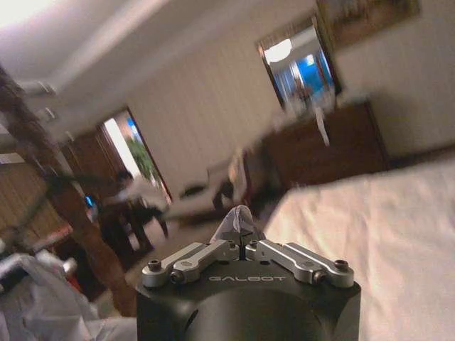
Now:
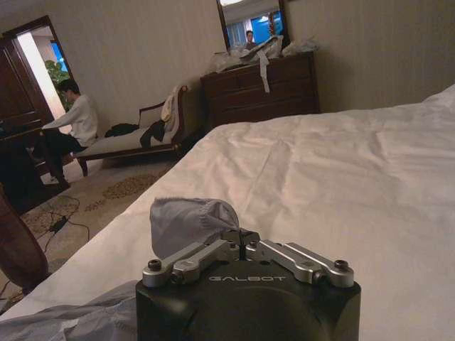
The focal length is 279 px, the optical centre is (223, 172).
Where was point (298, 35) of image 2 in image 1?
[350, 83]
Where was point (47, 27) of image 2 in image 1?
[126, 112]
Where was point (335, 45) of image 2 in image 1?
[391, 86]
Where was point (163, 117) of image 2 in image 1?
[231, 177]
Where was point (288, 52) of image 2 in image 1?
[343, 105]
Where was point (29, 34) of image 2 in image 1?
[112, 119]
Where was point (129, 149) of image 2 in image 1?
[203, 208]
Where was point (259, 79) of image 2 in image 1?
[318, 133]
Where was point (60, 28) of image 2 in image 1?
[136, 112]
